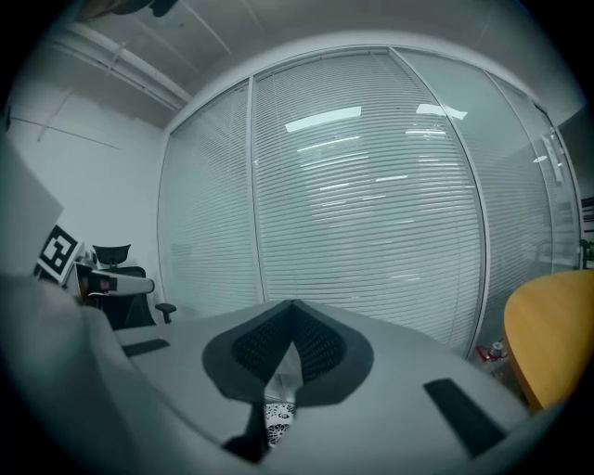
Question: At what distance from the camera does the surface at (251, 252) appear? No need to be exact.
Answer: about 41 cm

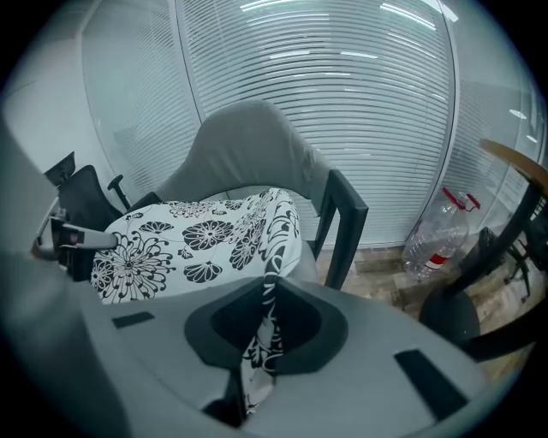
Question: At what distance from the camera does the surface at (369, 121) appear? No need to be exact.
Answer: about 32 cm

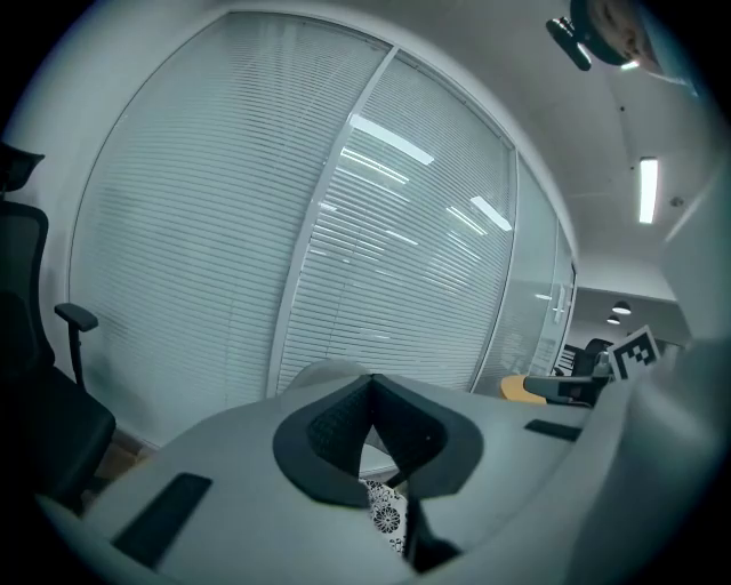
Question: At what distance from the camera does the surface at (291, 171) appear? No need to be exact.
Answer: about 46 cm

